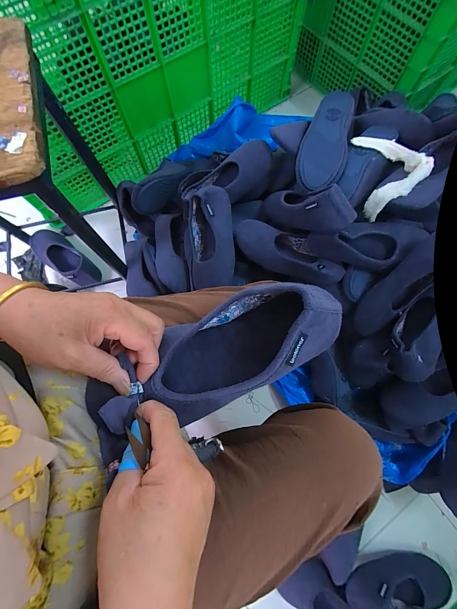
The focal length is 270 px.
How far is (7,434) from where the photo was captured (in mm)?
152

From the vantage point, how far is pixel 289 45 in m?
0.884

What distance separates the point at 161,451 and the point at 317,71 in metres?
1.342

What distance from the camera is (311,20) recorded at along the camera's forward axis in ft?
2.802

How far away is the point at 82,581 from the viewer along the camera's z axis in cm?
20.1

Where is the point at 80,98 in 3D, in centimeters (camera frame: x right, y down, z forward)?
(-35.9, -49.8, 65.0)

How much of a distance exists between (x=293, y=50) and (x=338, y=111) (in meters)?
0.561

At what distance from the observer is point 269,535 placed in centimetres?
24.3

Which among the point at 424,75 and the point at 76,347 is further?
the point at 424,75

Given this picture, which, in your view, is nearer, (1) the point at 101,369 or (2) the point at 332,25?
(1) the point at 101,369

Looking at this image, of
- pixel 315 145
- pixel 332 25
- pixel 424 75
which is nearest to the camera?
pixel 315 145

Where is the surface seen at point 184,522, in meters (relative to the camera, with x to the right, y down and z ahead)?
(-0.027, 0.136, 0.167)

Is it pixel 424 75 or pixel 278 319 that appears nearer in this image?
pixel 278 319

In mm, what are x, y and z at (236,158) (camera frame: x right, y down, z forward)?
(19, -339, 625)

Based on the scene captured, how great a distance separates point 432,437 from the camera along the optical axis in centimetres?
61.1

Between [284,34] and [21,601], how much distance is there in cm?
126.2

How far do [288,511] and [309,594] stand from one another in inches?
22.12

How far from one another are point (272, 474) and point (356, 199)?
21.49 inches

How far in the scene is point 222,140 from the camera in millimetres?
900

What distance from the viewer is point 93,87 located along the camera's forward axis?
0.646 m

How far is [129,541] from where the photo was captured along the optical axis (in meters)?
0.156

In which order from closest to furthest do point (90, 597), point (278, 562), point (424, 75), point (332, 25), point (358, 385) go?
1. point (90, 597)
2. point (278, 562)
3. point (358, 385)
4. point (424, 75)
5. point (332, 25)

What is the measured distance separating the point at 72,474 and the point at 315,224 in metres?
0.524
